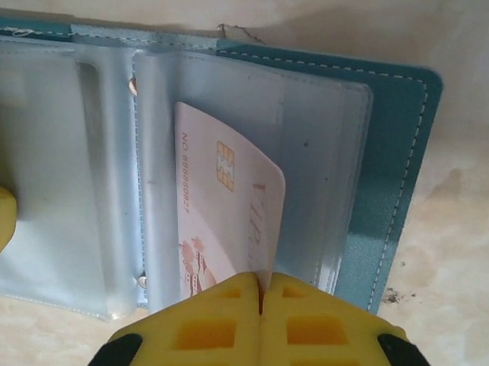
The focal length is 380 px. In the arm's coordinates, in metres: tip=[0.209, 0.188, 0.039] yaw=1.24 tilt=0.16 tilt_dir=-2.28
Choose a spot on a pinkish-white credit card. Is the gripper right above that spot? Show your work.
Pinkish-white credit card: at (231, 205)
Spot straight below the gripper: (273, 229)
Error right in the image ≈ -0.010 m
Error up in the image ≈ 0.017 m
Image right, in the arm's axes = (cos(yaw), sin(yaw)) = (cos(1.24), sin(1.24)) = (0.325, 0.946)
Image up, in the arm's axes = (-sin(yaw), cos(yaw)) = (-0.946, 0.325)
Move = error right · image right + error up · image up = -0.010 · (0.325, 0.946) + 0.017 · (-0.946, 0.325) = (-0.019, -0.004) m
Target = tip + move = (0.209, 0.188) + (-0.019, -0.004) = (0.190, 0.184) m
Length of the move = √((-0.019)² + (-0.004)²) = 0.019 m
Lined up (within 0.02 m)? 0.019 < 0.02, so yes
